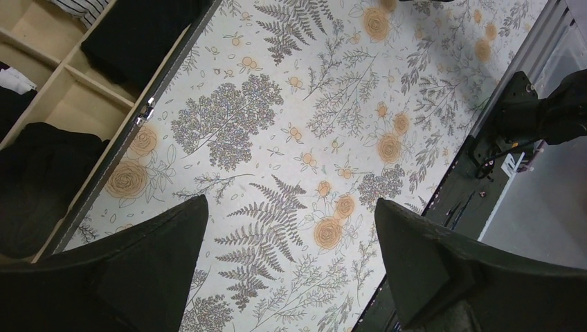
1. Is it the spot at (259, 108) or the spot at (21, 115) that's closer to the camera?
The spot at (21, 115).
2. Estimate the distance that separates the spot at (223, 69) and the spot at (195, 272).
About 22.1cm.
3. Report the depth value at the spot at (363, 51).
About 39.9cm.
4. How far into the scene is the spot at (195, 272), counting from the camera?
About 31.6cm.
